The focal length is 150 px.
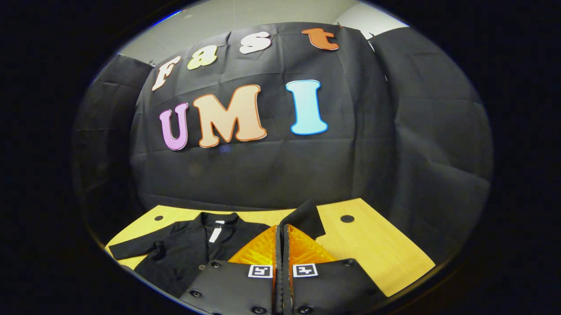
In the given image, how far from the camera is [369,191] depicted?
651 mm

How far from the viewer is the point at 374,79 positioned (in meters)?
0.59

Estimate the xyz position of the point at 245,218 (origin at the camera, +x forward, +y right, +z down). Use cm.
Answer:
(50.1, -13.3, 26.3)

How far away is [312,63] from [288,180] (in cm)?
69.9

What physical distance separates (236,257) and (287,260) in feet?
0.11

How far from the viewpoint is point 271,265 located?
6.2cm

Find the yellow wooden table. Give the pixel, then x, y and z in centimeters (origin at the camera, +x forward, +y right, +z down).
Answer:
(375,251), at (24.1, 25.3, 26.8)

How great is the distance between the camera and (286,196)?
26.44 inches

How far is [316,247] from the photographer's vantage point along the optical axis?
89mm

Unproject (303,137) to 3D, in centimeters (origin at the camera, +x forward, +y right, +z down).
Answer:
(64.1, 10.2, -10.4)

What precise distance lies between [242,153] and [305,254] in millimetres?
627

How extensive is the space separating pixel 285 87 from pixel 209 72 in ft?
1.52

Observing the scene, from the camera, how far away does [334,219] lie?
0.45 m

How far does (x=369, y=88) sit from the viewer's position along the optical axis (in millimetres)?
597

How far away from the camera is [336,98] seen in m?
0.61
